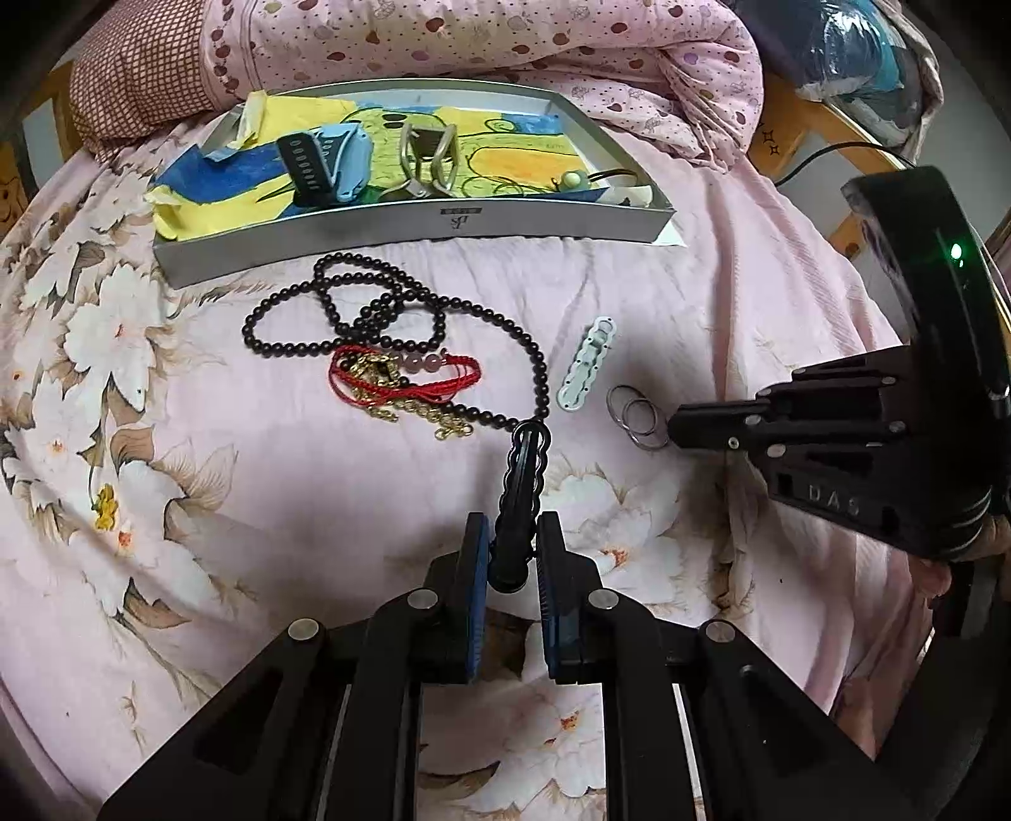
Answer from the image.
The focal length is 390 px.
**Question:** Need to know the nearer one: the pink floral bedspread near <726, 304> or the shallow grey tray near <404, 231>.
**Answer:** the shallow grey tray

**Question:** which is nearer, the black hair clip near <521, 480> or the pale blue hair clip near <584, 367>
**Answer:** the black hair clip

**Question:** How far should the jaws open to grab the black hair clip near <521, 480>?
**Answer:** 1.2 cm

